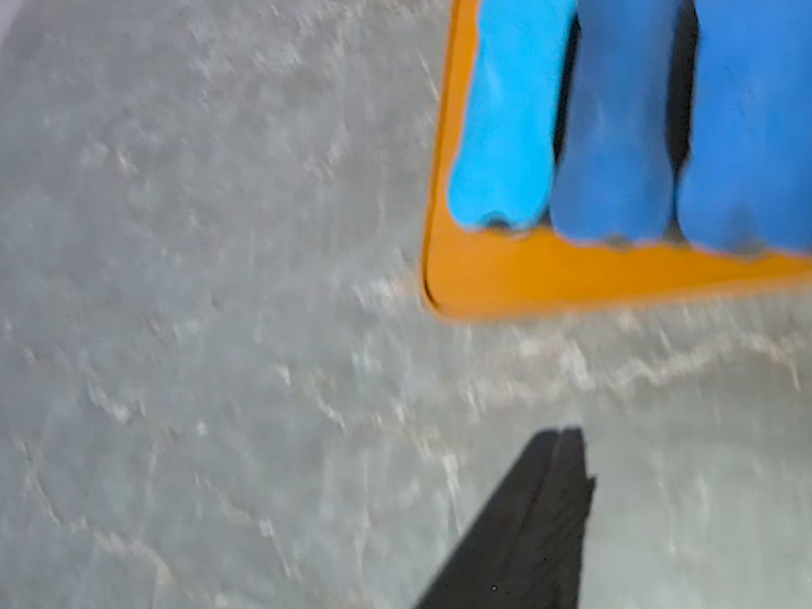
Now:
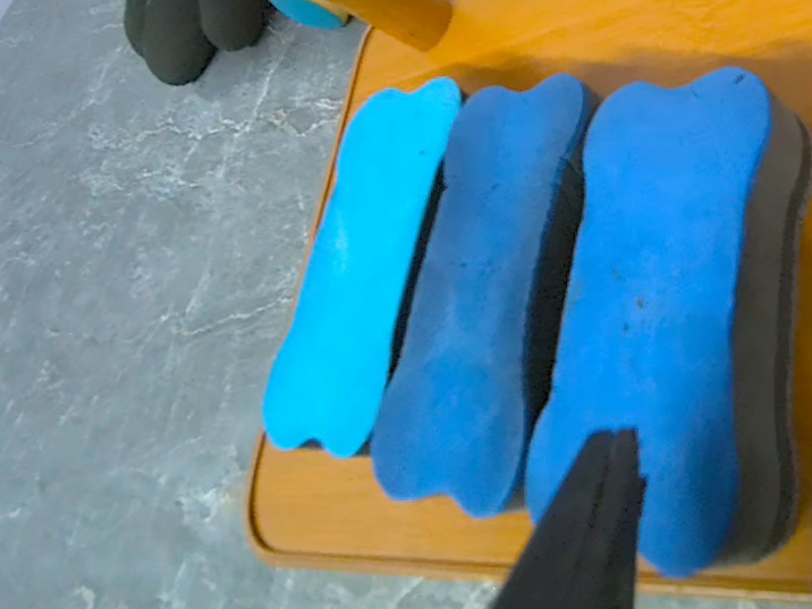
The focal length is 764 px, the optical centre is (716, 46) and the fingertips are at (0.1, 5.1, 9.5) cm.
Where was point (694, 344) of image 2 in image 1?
[794, 113]
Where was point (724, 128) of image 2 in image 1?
out of view
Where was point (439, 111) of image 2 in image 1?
out of view
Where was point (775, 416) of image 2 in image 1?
out of view
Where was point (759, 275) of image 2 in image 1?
out of view
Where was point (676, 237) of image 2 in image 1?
[774, 47]
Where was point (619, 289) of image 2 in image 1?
[733, 85]
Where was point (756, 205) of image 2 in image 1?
out of view
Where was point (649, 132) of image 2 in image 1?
out of view
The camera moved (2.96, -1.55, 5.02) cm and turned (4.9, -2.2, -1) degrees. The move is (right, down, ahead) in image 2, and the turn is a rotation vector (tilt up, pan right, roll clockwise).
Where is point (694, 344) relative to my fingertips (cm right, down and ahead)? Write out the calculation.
Same point in image 1: (794, 113)
Lens distortion: small, but non-square pixels can throw off triangulation
Depth by eye ≈ 10.9 cm
Right of the camera ≈ -0.3 cm
Down from the camera ≈ 4.0 cm
From the fingertips = (right, down, depth) − fingertips = (-0.3, 4.0, 10.9) − (0.1, 5.1, 9.5) = (-0.4, -1.1, 1.4) cm
Would closing now pinch that exact spot? no
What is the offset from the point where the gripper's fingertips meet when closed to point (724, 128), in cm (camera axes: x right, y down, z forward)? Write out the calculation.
Same point in image 1: out of view, so can't triangulate
Depth by eye ≈ 12.7 cm
Right of the camera = (x − centre x) × depth / focal length = (724 − 716) × 12.7 / 764 = 0.1 cm
Down from the camera = (y − centre y) × depth / focal length = (128 − 46) × 12.7 / 764 = 1.4 cm
From the fingertips = (right, down, depth) − fingertips = (0.1, 1.4, 12.7) − (0.1, 5.1, 9.5) = (0.0, -3.7, 3.2) cm
Would closing now pinch that exact spot? no
